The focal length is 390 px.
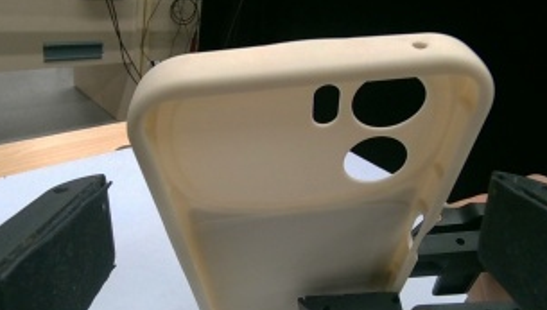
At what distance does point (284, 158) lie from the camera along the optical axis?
0.347 ft

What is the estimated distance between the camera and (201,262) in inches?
5.28

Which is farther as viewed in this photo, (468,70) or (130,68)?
(130,68)

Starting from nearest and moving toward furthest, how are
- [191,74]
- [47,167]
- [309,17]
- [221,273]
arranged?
[191,74] → [221,273] → [47,167] → [309,17]

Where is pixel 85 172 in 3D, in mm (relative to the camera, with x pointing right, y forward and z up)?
(-191, 384, -18)

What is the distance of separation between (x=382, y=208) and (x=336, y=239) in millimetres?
20

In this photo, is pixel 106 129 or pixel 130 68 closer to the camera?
pixel 106 129

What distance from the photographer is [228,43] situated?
1.465 meters

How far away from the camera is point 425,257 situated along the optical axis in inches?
6.60

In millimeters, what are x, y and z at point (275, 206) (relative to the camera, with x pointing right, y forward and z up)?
(0, 120, -16)

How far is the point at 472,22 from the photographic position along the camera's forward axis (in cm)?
104.4

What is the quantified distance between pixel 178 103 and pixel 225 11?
56.32 inches

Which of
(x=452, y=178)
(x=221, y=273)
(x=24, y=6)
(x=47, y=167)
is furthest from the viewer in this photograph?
(x=24, y=6)

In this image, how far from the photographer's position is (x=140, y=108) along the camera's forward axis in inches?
3.12

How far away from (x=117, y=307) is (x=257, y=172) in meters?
0.211

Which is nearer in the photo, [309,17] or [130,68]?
[309,17]

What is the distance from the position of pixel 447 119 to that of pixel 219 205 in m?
0.066

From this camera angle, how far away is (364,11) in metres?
1.287

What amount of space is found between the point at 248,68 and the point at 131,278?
0.257 metres

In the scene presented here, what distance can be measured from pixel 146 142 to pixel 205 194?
1.19 inches

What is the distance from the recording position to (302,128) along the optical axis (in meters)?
0.099

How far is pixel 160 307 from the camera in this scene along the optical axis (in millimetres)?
271

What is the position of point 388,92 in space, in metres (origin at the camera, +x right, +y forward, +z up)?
(0.363, 1.260, 0.199)
